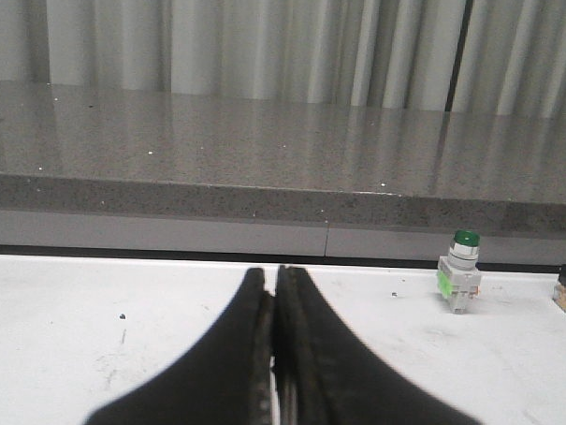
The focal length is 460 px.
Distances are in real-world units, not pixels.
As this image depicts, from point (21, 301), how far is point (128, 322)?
0.11m

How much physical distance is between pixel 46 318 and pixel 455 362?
365 millimetres

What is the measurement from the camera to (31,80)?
106.5cm

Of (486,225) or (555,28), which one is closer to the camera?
(486,225)

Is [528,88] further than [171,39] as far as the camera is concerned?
Yes

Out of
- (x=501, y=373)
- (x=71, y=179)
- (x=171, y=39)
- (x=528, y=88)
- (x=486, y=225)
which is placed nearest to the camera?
(x=501, y=373)

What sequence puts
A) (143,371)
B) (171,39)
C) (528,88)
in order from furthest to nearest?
1. (528,88)
2. (171,39)
3. (143,371)

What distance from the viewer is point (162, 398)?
0.06 meters

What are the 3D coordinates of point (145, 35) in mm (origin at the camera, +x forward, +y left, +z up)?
(1039, 315, 406)

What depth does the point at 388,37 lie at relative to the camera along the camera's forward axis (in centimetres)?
108.0

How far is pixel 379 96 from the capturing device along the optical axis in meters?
1.14

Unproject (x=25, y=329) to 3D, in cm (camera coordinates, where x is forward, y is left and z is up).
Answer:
(40.2, 22.3, -10.1)

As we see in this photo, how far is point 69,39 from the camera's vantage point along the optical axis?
1.01m

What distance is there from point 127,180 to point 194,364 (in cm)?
45.5

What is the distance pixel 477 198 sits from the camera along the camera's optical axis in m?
0.53

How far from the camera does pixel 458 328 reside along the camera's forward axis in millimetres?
456

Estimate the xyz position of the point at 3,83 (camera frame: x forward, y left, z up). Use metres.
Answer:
(1.005, 0.617, 0.284)

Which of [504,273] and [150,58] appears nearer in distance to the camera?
[504,273]

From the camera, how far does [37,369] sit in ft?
1.18

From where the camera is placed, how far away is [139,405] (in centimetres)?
6.1

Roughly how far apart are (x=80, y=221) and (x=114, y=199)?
0.166 feet

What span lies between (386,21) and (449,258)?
2.559ft

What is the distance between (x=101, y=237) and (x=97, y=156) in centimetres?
10.6
